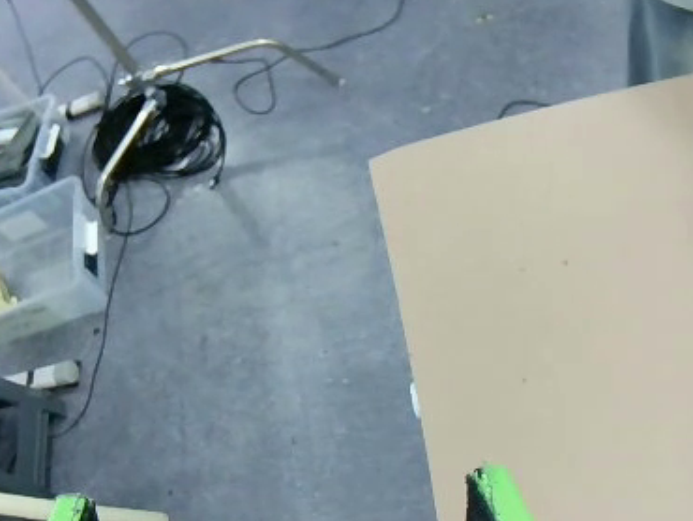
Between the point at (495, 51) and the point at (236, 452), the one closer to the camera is the point at (236, 452).
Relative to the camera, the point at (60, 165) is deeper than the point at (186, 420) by 0.53m.
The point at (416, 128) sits 1.71m from the camera.
